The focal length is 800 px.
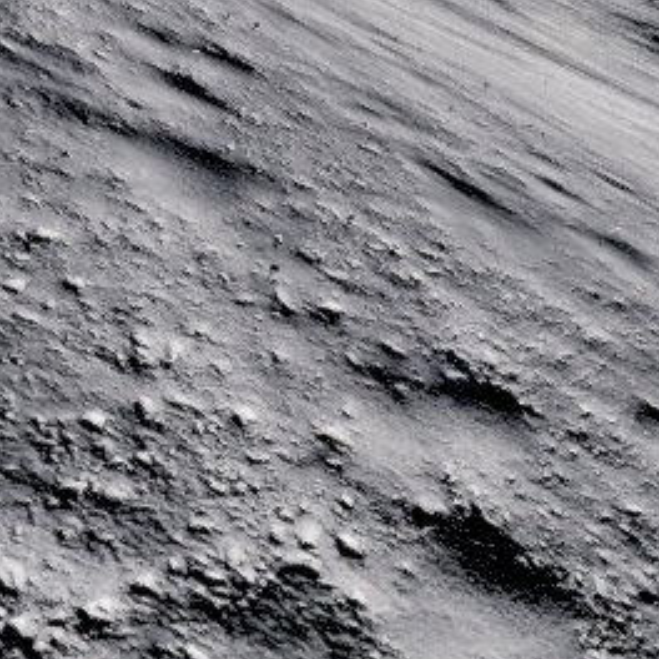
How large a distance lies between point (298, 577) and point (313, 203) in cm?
285

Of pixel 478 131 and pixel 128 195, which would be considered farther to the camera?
pixel 478 131

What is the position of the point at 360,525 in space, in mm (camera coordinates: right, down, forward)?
(140, 673, 3066)

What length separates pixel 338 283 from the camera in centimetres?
445

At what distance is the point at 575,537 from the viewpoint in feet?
11.3

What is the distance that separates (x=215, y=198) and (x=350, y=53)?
5.26m

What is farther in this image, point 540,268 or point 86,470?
point 540,268

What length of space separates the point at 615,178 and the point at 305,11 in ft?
15.6

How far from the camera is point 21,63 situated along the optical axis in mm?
5050

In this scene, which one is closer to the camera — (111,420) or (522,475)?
(111,420)

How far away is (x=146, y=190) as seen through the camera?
4424 mm

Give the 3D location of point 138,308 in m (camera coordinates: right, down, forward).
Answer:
(-0.75, -0.12, 3.59)

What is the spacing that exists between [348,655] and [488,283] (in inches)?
121

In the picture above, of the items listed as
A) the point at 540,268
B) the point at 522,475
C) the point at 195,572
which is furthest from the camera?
the point at 540,268

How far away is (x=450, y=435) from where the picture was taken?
371 cm

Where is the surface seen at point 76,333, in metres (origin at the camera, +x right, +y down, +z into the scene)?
(-0.90, -0.02, 3.32)

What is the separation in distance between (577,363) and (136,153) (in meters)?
2.85

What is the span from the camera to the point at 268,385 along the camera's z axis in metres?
3.51

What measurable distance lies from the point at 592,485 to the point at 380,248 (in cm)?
198

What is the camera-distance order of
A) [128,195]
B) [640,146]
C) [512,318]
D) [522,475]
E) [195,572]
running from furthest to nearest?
1. [640,146]
2. [512,318]
3. [128,195]
4. [522,475]
5. [195,572]

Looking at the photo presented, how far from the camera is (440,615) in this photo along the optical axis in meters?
2.87

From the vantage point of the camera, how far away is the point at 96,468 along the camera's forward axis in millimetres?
2844

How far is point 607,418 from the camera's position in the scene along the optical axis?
4.41 m
